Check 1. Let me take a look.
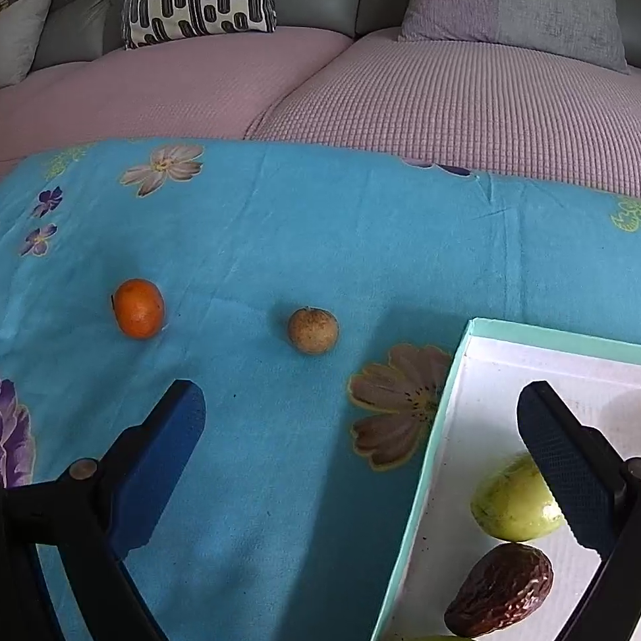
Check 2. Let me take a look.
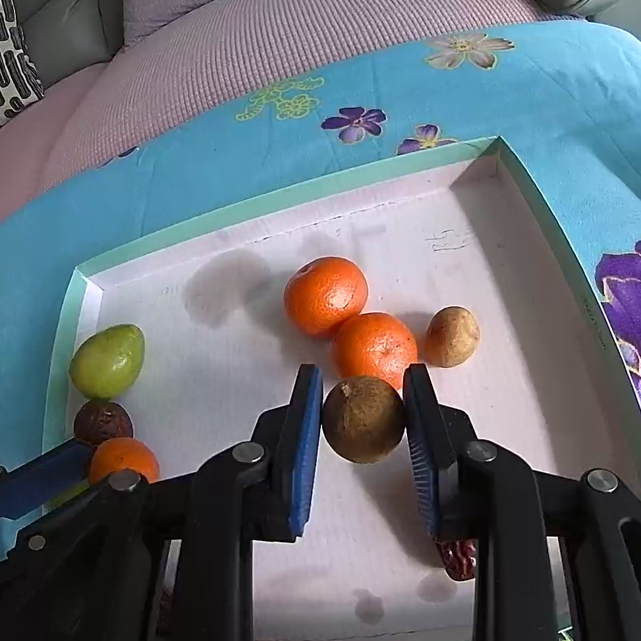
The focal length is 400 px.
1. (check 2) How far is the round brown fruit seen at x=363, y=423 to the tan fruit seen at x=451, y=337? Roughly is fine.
The direct distance between the round brown fruit seen at x=363, y=423 and the tan fruit seen at x=451, y=337 works out to 70 mm.
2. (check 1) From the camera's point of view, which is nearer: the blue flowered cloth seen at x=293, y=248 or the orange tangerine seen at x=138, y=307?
Of the blue flowered cloth seen at x=293, y=248 and the orange tangerine seen at x=138, y=307, the lower depth value goes to the orange tangerine.
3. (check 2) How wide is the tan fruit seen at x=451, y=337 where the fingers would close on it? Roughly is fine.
From the image, the width of the tan fruit seen at x=451, y=337 is estimated at 23 mm.
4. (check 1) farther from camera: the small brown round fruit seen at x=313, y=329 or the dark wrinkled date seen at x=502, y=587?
Between the small brown round fruit seen at x=313, y=329 and the dark wrinkled date seen at x=502, y=587, the greater distance from the camera belongs to the small brown round fruit.
